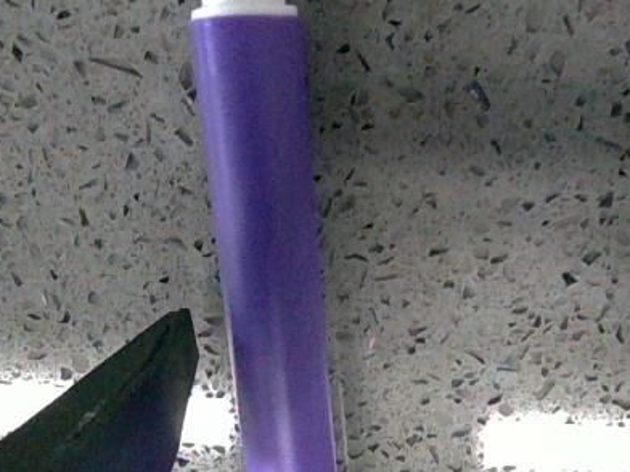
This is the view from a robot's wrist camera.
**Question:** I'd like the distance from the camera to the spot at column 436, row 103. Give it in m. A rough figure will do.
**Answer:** 0.09

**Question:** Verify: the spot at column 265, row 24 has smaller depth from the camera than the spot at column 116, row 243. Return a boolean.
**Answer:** true

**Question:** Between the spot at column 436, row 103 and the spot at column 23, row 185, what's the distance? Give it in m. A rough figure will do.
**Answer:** 0.07

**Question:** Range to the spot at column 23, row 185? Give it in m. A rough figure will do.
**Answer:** 0.11

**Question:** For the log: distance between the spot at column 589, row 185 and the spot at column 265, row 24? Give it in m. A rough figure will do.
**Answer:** 0.05

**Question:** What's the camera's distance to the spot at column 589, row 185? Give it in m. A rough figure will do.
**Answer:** 0.09

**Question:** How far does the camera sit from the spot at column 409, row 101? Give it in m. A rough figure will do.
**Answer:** 0.10

